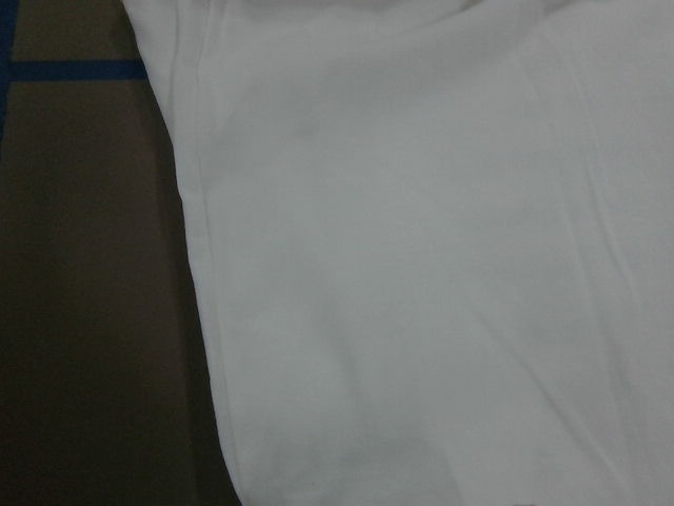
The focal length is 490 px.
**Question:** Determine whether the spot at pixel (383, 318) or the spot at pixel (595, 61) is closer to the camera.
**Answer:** The spot at pixel (383, 318).

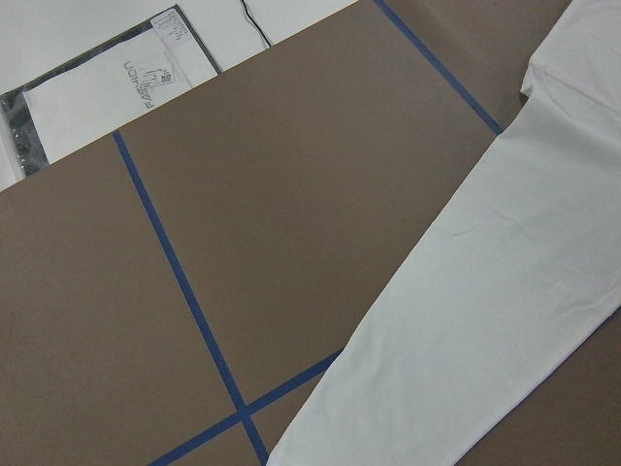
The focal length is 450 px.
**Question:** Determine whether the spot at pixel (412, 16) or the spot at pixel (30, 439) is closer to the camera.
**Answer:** The spot at pixel (30, 439).

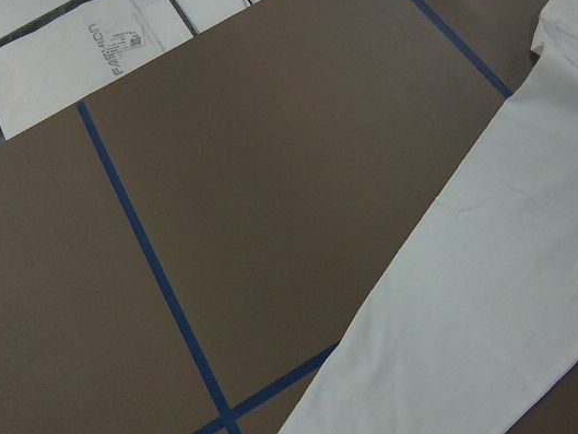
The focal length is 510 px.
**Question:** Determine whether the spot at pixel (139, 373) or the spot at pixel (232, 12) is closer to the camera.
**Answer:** The spot at pixel (139, 373).

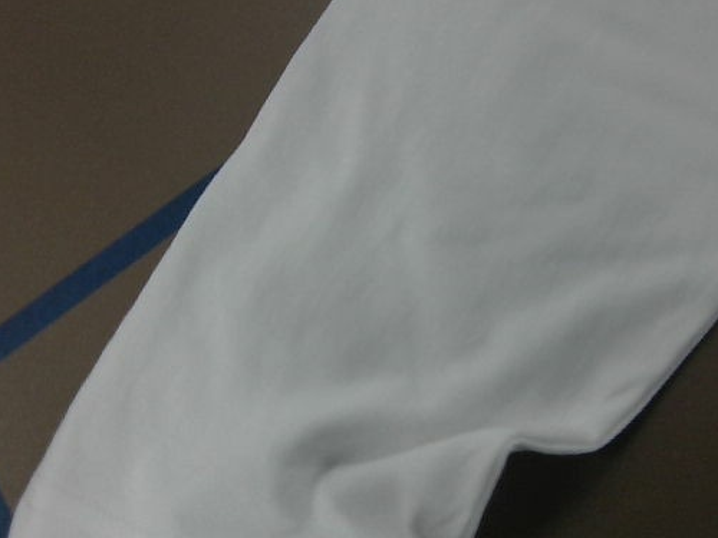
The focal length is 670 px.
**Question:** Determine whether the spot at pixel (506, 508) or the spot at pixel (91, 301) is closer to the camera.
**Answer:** The spot at pixel (506, 508).

